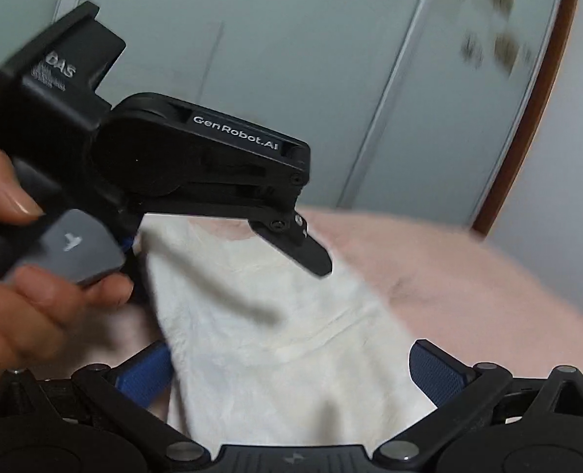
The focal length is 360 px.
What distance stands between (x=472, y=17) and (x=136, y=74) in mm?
1056

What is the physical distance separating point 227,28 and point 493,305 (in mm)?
708

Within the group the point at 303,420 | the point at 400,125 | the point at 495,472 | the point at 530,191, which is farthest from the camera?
the point at 530,191

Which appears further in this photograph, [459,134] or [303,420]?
[459,134]

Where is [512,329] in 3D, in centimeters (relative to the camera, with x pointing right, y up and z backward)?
(27.5, -11.1, -38.7)

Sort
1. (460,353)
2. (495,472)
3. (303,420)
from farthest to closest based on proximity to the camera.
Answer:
1. (460,353)
2. (303,420)
3. (495,472)

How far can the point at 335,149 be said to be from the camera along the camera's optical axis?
0.962 metres

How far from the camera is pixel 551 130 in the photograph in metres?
1.297

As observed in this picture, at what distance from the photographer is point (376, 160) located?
105.3cm

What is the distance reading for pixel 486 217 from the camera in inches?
60.00

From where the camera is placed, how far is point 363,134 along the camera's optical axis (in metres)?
0.988

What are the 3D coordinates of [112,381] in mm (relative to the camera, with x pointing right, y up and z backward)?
(-48, -37, -83)

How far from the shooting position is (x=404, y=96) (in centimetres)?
99.3

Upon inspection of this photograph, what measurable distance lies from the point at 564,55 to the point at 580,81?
175 millimetres

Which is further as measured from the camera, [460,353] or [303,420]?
[460,353]

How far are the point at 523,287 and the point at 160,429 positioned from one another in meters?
0.644

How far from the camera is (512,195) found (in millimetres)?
1462

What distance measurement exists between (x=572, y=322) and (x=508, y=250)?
108.7cm

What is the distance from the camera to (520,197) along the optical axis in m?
1.424

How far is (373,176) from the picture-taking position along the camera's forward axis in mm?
1073

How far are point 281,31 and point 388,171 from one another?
1.805 feet

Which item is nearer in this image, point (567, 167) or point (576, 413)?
point (576, 413)

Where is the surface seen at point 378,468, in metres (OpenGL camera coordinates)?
(0.014, -0.038, -0.051)
